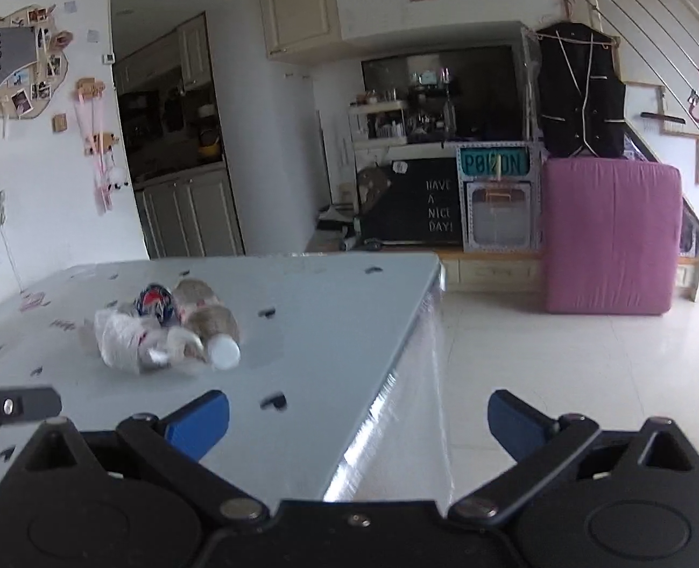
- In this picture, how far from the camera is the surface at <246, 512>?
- Approximately 0.05m.
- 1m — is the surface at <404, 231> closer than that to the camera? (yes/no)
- no
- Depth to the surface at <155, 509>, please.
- Estimated at 0.05m.
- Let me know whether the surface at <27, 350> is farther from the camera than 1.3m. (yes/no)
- no
